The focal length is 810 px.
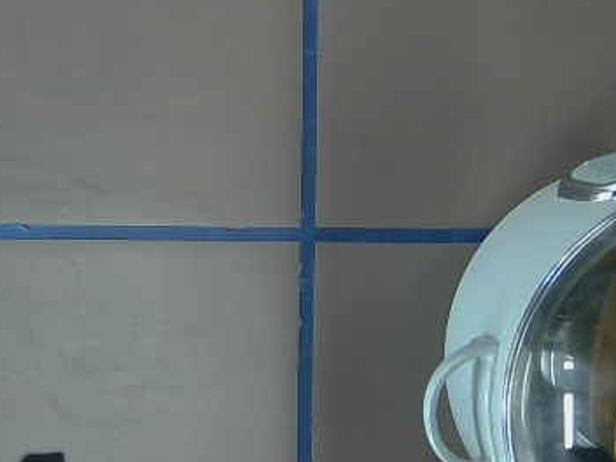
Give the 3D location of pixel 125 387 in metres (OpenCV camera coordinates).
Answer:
(-0.124, 0.106, 0.550)

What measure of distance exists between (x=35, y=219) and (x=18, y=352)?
91 mm

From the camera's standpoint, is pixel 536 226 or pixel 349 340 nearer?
pixel 536 226

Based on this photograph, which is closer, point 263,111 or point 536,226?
point 536,226

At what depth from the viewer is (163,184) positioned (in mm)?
537

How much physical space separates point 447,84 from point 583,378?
20.6cm

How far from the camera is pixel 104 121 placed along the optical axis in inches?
20.83

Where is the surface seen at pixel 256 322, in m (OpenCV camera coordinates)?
(-0.035, 0.062, 0.551)

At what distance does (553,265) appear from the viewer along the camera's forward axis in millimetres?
422

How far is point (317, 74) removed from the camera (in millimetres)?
536

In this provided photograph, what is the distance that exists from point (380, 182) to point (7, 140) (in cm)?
25.1

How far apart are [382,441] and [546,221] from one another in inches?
7.83

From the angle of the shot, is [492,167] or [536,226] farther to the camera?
[492,167]

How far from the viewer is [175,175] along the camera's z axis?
0.537 meters

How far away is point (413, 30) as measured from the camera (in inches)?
21.12

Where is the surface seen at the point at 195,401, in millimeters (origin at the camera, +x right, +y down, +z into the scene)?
(-77, 115, 554)

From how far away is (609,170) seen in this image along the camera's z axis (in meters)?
0.465

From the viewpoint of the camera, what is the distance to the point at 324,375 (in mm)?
558

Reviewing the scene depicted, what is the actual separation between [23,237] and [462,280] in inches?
11.42

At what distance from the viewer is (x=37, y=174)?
53.0 centimetres

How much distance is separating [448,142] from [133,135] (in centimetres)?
21.1
